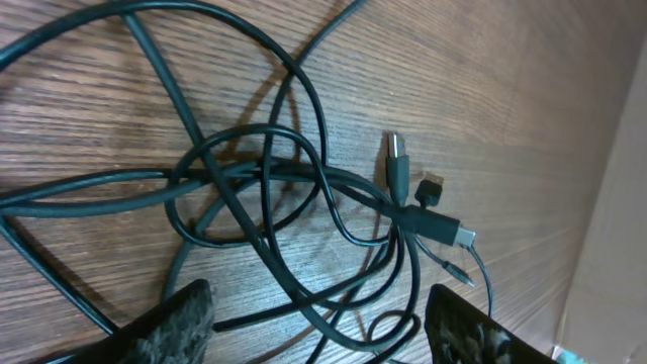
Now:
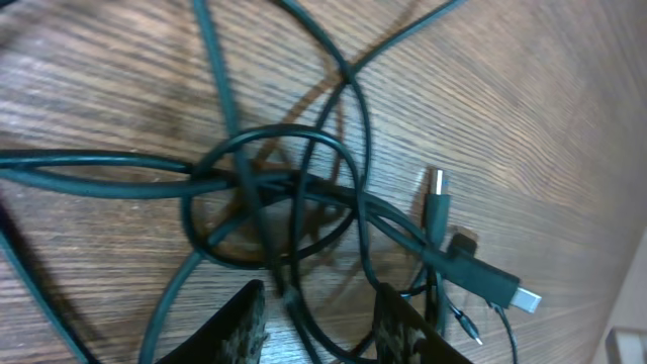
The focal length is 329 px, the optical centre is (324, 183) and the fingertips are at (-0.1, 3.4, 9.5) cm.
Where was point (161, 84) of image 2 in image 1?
[128, 105]
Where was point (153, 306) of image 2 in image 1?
[160, 290]
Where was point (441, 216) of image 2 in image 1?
[402, 175]
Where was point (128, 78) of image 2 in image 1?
[100, 105]
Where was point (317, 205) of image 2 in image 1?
[285, 183]
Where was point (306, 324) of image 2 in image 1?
[294, 286]
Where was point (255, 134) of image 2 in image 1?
[217, 139]
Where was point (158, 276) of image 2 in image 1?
[159, 265]
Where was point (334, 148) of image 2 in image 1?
[289, 137]
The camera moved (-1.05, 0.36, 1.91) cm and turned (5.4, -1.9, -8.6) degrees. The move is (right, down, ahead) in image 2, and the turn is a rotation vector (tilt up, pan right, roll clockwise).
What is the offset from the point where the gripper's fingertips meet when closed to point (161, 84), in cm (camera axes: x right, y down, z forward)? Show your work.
Match in image 1: (128, 105)
Lens distortion: small
Without the rotation = (128, 105) rotated by (-5.4, 1.9, 8.6) degrees = (157, 112)
Shift in y = 112 − 84 = 28 px
Pixels from centre = 112 − 183 = -71 px
Depth = (focal length × move down − pixels from centre × move ahead) ÷ shift = (329 × 0.36 − (-71) × 1.91) ÷ 28 = (118.44 − (-135.61)) ÷ 28 = 254.05 ÷ 28 = 9.1 cm
Right of the camera = (x − centre x) × depth ÷ focal length = (161 − 324) × 9.1 ÷ 329 = -4.5 cm
Down from the camera = (y − centre y) × depth ÷ focal length = (84 − 183) × 9.1 ÷ 329 = -2.7 cm
Offset = (right, down, depth) − fingertips = (-4.5, -2.7, 9.1) − (-0.1, 3.4, 9.5) = (-4.4, -6.1, -0.4) cm
Would closing now pinch that exact spot? no
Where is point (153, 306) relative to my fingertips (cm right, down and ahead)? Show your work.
Match in image 1: (160, 290)
Lens distortion: small
Without the rotation = (160, 290) rotated by (-5.4, 1.9, 8.6) degrees = (152, 297)
Shift in y = 297 − 306 = -9 px, too small to triangulate
Estimated depth ≈ 10.5 cm
Right of the camera = (x − centre x) × depth ÷ focal length = (153 − 324) × 10.5 ÷ 329 = -5.5 cm
Down from the camera = (y − centre y) × depth ÷ focal length = (306 − 183) × 10.5 ÷ 329 = 3.9 cm
Offset = (right, down, depth) − fingertips = (-5.5, 3.9, 10.5) − (-0.1, 3.4, 9.5) = (-5.4, 0.5, 1.0) cm
Would closing now pinch that exact spot? no
